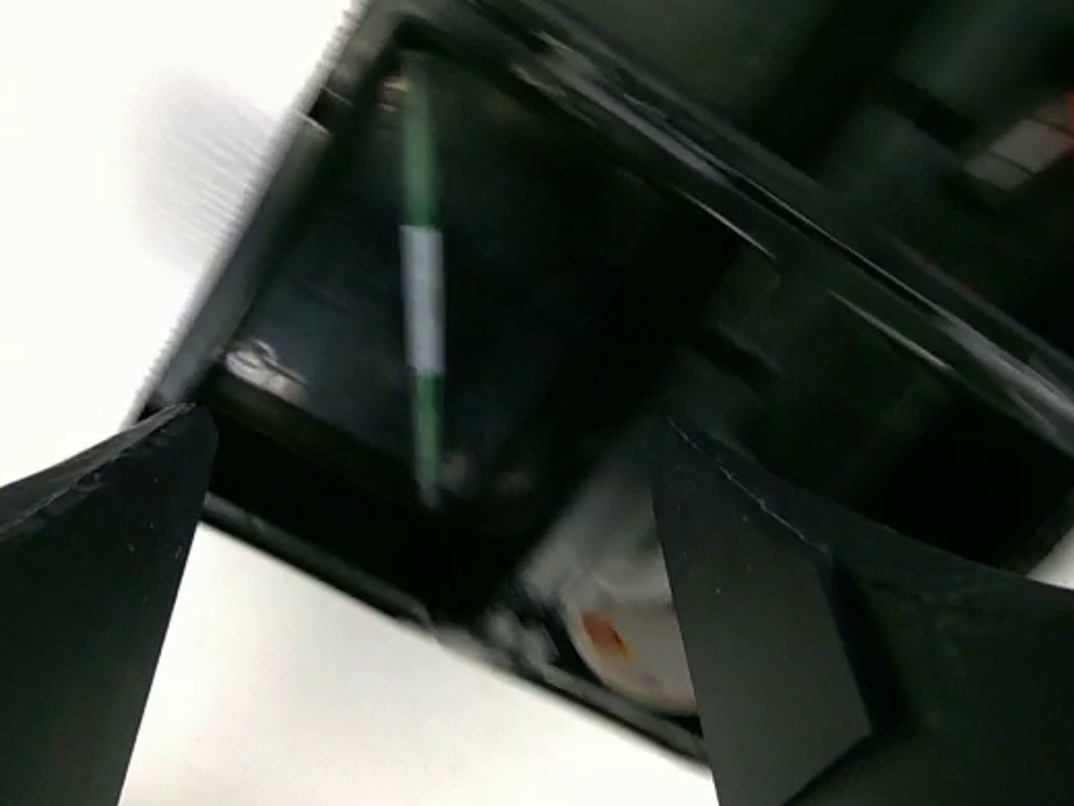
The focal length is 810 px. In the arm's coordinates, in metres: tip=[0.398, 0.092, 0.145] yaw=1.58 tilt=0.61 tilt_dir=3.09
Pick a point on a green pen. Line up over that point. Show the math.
Green pen: pixel (420, 234)
Where the gripper would land: (426, 284)
Error right in the picture ≈ -0.002 m
Error up in the picture ≈ 0.017 m
Picture right, in the arm's axes = (cos(yaw), sin(yaw)) = (cos(1.58), sin(1.58)) = (-0.009, 1.000)
Picture up, in the arm's axes = (-sin(yaw), cos(yaw)) = (-1.000, -0.009)
Move = error right · picture right + error up · picture up = -0.002 · (-0.009, 1.000) + 0.017 · (-1.000, -0.009) = (-0.017, -0.002) m
Goal = tip + move = (0.398, 0.092) + (-0.017, -0.002) = (0.381, 0.090) m
Distance to move = √((-0.017)² + (-0.002)²) = 0.017 m
Lined up already (within 0.02 m)? 0.017 < 0.02, so yes
